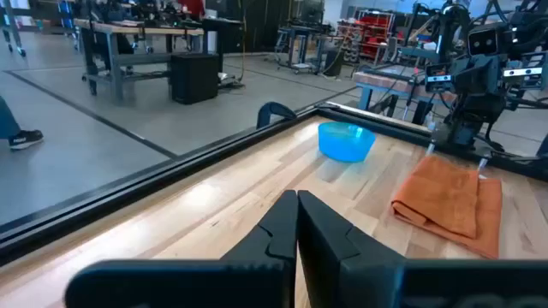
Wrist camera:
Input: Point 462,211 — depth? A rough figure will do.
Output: 410mm
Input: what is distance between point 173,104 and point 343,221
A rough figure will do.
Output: 3684mm
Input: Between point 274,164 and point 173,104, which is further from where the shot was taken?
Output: point 173,104
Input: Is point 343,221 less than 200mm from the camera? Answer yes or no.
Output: yes
